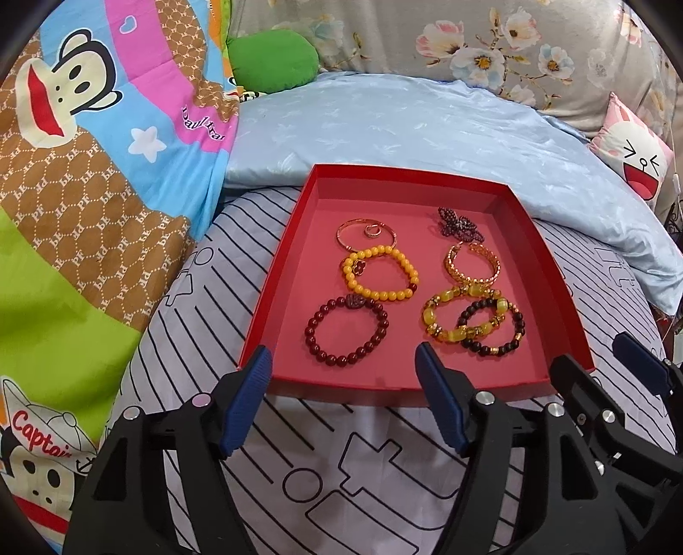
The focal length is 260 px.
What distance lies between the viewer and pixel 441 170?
0.992ft

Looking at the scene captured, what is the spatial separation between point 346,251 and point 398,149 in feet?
0.639

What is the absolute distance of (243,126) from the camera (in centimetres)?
41.2

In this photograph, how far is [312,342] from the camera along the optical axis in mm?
190

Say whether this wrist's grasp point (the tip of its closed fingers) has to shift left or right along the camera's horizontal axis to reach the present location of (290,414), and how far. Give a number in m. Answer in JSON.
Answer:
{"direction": "left", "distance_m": 0.035}

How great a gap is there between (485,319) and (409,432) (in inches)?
4.52

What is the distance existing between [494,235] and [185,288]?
34.5 centimetres

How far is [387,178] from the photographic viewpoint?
283 mm

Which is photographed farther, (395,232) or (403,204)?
(403,204)

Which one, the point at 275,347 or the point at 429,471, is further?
the point at 275,347

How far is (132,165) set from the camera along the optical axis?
22.9 cm

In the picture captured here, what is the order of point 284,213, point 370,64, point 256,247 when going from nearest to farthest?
1. point 256,247
2. point 284,213
3. point 370,64

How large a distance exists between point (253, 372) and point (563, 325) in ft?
0.739

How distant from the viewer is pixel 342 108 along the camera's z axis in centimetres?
48.0

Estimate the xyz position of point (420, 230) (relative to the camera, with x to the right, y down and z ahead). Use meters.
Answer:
(0.086, -0.051, 0.274)

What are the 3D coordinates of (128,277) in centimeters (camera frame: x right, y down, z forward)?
(-23.4, 0.0, 22.0)

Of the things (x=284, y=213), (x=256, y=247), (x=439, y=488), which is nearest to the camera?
(x=439, y=488)

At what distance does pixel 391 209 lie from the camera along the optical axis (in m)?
0.298

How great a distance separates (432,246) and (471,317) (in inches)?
3.46

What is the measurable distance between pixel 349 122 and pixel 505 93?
0.837 metres

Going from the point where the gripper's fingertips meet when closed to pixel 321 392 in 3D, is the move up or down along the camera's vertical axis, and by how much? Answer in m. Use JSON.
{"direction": "down", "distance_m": 0.031}

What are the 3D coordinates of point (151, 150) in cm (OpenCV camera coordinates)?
(-25.7, -17.2, 25.5)

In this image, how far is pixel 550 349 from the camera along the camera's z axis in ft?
0.549

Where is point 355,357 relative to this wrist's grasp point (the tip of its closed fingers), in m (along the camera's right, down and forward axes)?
(0.010, 0.021, 0.049)

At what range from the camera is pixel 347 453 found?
5.57 inches

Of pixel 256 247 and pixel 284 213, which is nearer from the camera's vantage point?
pixel 256 247

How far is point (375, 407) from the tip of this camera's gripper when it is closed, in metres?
0.066
